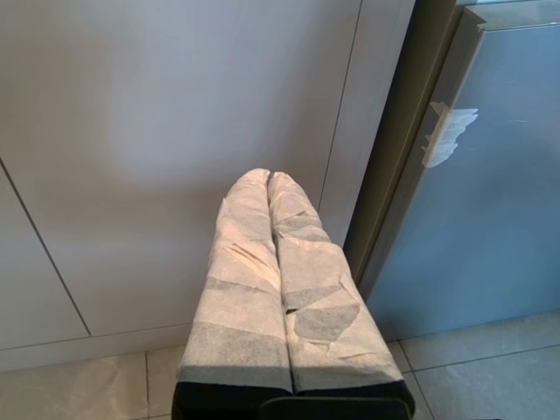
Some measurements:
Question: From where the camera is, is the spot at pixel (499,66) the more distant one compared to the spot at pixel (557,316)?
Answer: nope

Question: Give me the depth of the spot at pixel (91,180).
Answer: about 22.9 inches

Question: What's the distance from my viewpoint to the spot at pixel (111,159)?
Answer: about 22.3 inches

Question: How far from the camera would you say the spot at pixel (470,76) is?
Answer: about 20.7 inches

